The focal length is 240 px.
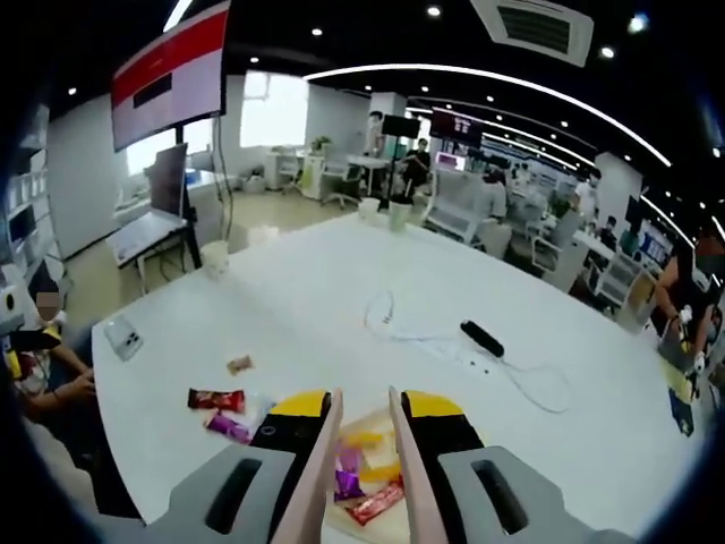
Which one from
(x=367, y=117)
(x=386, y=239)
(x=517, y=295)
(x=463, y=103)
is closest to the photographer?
(x=517, y=295)

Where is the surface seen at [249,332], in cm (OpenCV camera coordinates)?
(-22.3, 10.0, 41.3)

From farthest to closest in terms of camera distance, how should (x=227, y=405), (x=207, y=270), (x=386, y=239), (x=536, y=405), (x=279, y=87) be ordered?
1. (x=279, y=87)
2. (x=386, y=239)
3. (x=207, y=270)
4. (x=536, y=405)
5. (x=227, y=405)

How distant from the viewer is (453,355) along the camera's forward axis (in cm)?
42.8

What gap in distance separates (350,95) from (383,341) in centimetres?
660.9

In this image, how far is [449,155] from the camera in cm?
239.4

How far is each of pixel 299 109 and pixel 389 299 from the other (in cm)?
555.1

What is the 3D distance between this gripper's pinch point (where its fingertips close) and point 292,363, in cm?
29.3

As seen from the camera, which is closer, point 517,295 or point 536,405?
point 536,405

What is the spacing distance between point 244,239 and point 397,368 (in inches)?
102.01

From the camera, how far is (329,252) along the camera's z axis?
0.717 m

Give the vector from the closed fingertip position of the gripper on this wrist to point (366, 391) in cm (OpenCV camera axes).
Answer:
(-1.1, 11.9, 22.0)

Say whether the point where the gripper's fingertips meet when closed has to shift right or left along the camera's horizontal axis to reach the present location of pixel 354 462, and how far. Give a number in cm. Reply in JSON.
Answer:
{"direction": "left", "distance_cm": 2.7}

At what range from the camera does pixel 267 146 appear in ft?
13.654

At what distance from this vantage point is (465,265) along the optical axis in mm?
757

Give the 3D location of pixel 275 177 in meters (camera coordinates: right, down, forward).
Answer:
(-1.706, -1.943, 4.000)

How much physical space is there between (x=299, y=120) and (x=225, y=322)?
5.541m

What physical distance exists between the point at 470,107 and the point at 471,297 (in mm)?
6071

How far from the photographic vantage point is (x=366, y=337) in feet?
1.469

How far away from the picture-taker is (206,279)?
20.78 inches

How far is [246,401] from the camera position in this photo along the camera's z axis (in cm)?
29.5

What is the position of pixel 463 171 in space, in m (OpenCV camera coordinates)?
(0.750, -0.838, 1.607)

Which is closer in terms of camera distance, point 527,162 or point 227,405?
point 227,405

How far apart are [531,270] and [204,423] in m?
2.232

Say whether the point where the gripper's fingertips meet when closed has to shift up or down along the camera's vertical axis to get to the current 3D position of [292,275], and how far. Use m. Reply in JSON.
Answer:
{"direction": "up", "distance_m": 0.067}

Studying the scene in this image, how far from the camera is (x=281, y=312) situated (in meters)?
0.474

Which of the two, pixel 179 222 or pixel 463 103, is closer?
pixel 179 222
